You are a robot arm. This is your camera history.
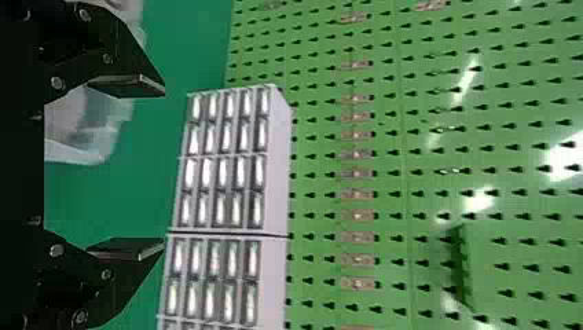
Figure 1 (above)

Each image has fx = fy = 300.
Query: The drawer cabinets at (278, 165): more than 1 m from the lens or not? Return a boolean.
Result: false
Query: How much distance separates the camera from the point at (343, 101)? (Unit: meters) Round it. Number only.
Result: 0.78
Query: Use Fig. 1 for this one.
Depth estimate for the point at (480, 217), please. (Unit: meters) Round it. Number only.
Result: 0.62
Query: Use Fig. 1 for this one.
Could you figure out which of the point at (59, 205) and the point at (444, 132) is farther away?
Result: point at (444, 132)
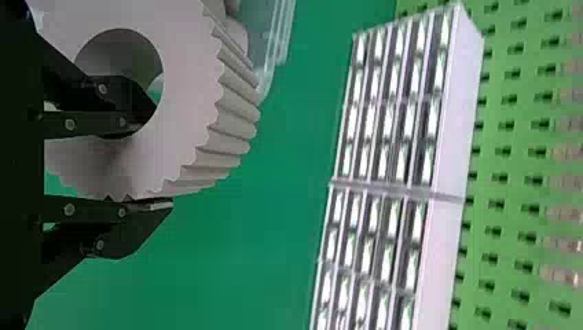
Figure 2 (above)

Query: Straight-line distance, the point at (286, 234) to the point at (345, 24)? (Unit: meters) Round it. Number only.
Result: 0.47
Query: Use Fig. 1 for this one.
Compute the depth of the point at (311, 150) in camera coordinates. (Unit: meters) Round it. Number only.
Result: 0.77
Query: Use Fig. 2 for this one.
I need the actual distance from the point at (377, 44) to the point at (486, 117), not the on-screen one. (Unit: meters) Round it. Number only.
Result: 0.26
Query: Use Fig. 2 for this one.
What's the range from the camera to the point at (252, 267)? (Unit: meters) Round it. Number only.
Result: 0.52
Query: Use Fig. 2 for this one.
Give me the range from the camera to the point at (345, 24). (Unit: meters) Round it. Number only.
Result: 0.65
